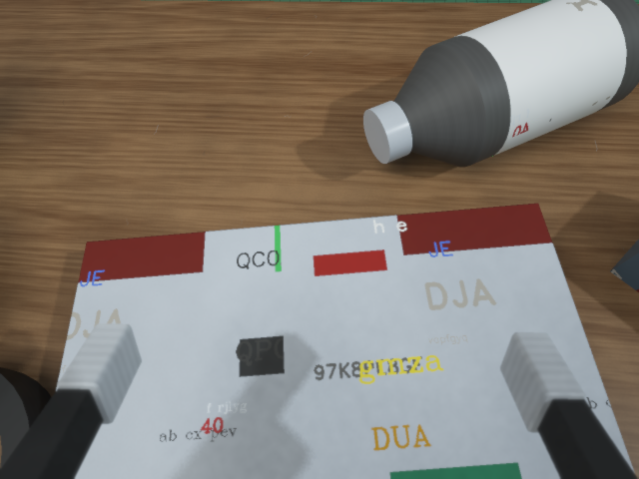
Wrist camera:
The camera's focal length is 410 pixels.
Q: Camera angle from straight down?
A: 26°
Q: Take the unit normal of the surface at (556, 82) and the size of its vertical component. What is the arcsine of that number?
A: 41°
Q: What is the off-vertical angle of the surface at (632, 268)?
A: 0°
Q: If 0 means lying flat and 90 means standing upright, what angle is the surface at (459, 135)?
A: 73°
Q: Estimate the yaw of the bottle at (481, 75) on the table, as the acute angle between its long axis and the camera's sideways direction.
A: 24°
